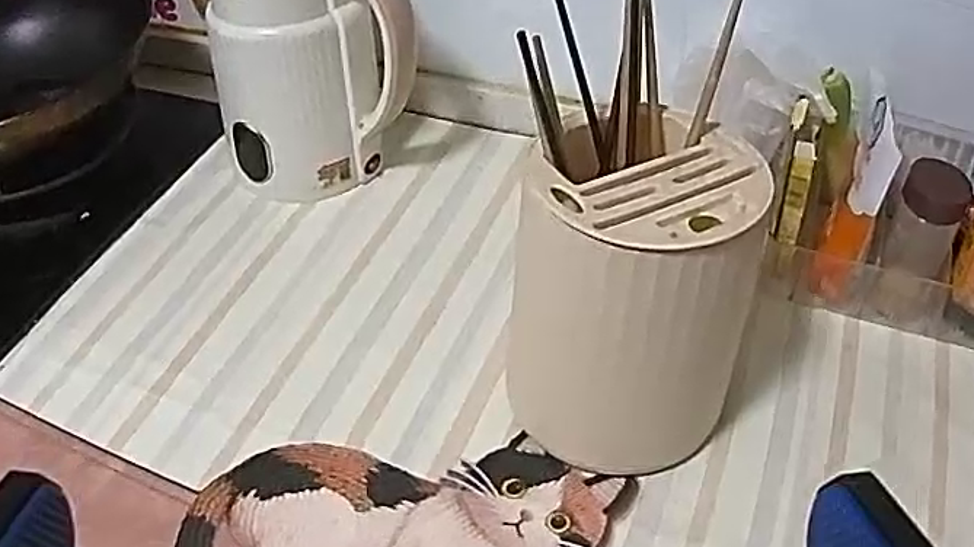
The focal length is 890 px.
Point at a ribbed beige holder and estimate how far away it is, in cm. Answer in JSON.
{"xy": [634, 290], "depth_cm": 46.6}
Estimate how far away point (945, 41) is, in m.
0.65
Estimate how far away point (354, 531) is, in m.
0.55
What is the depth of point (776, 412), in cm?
59.6
